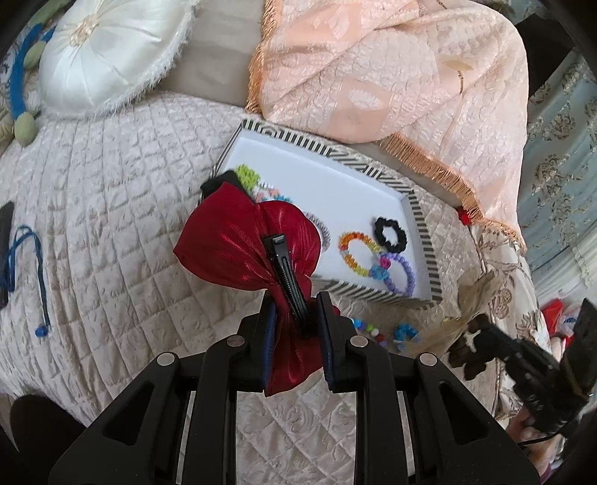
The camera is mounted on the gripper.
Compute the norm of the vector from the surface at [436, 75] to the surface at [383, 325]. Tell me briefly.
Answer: roughly 48.8 centimetres
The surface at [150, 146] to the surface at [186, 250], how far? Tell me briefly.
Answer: About 27.6 centimetres, straight-line.
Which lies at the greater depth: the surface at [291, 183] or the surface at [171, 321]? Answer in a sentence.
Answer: The surface at [291, 183], it's more distant.
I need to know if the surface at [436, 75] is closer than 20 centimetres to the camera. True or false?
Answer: False
